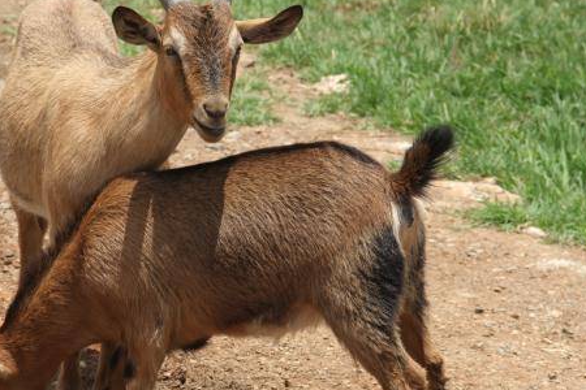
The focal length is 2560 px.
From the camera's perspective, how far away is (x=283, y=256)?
10333 mm

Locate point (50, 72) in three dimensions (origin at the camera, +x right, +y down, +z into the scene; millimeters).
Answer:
(-1257, -637, 13217)

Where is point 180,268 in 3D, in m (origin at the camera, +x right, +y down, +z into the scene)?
(-0.46, 0.30, 10.54)

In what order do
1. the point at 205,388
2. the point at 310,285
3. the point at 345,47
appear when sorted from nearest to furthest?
the point at 310,285 → the point at 205,388 → the point at 345,47

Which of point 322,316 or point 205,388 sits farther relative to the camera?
point 205,388

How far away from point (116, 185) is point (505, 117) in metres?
7.54

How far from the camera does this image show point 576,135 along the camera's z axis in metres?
17.1

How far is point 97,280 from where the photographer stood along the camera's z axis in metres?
10.6

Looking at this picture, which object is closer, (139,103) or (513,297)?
(139,103)

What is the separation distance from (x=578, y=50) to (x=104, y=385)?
27.4 ft

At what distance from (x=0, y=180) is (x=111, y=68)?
3.54 meters

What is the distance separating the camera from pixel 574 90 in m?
18.3

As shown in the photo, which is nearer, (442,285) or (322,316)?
(322,316)

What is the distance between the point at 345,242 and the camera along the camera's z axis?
10175 mm

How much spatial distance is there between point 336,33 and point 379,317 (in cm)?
1133

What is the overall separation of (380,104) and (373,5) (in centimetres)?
391

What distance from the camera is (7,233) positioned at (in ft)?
49.2

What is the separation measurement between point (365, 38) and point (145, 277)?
412 inches

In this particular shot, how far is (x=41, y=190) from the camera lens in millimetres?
12800

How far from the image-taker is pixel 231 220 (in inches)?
416

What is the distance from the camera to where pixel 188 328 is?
34.9 ft

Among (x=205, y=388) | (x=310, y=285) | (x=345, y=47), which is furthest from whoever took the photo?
(x=345, y=47)

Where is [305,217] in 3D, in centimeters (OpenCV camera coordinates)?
(5, 9, 1035)
